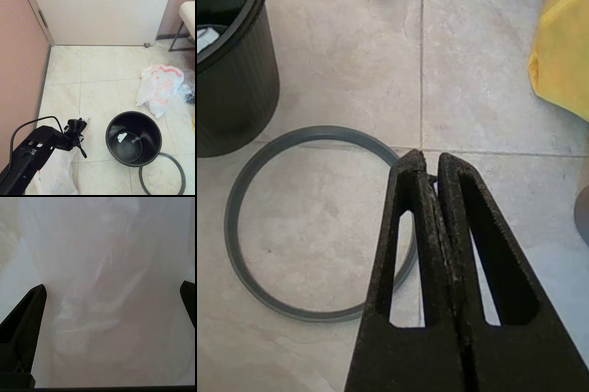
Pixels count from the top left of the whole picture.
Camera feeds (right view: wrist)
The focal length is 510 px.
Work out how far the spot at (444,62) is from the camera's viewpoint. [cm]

Maybe 72.2 centimetres.

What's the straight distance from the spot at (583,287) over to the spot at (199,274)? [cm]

roughly 49.8 centimetres

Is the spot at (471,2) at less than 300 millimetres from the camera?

No

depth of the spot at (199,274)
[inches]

It's 25.3 inches away.

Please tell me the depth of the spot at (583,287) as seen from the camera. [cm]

67.3 centimetres from the camera.

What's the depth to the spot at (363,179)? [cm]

68.3 centimetres or so.

